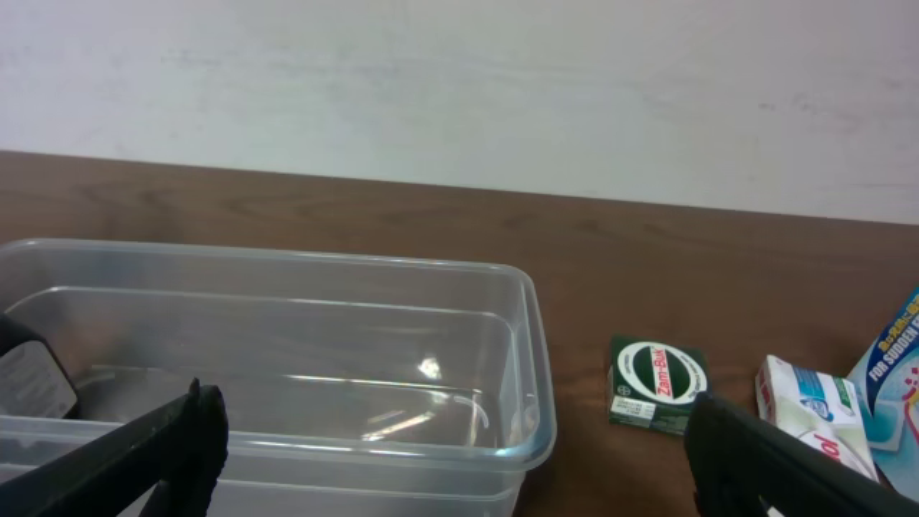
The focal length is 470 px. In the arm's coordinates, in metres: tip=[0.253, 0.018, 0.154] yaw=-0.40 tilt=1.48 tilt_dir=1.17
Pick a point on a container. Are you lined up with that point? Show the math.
Container: at (371, 354)
Where the gripper would land if it went straight down: below the image
Gap right in the image ≈ -0.057 m
Gap up in the image ≈ 0.168 m
Image right, in the arm's axes = (cos(yaw), sin(yaw)) = (cos(-0.40), sin(-0.40)) = (0.921, -0.389)
Image up, in the arm's axes = (-sin(yaw), cos(yaw)) = (0.389, 0.921)
Move = gap right * image right + gap up * image up = -0.057 * (0.921, -0.389) + 0.168 * (0.389, 0.921) = (0.013, 0.177) m
New position = tip + move = (0.253, 0.018) + (0.013, 0.177) = (0.266, 0.195) m
Distance to move = sqrt(0.013^2 + 0.177^2) = 0.177 m
Lined up (within 0.02 m)? 0.177 >= 0.02, so no
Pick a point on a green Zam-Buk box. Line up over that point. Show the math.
Green Zam-Buk box: at (658, 374)
Where the gripper would land if it went straight down: below the image
Gap right in the image ≈ 0.130 m
Gap up in the image ≈ 0.159 m
Image right, in the arm's axes = (cos(yaw), sin(yaw)) = (cos(-0.40), sin(-0.40)) = (0.921, -0.389)
Image up, in the arm's axes = (-sin(yaw), cos(yaw)) = (0.389, 0.921)
Move = gap right * image right + gap up * image up = 0.130 * (0.921, -0.389) + 0.159 * (0.389, 0.921) = (0.182, 0.096) m
New position = tip + move = (0.253, 0.018) + (0.182, 0.096) = (0.435, 0.114) m
Distance to move = sqrt(0.182^2 + 0.096^2) = 0.206 m
Lined up before the move (within 0.02 m)? 0.206 >= 0.02, so no
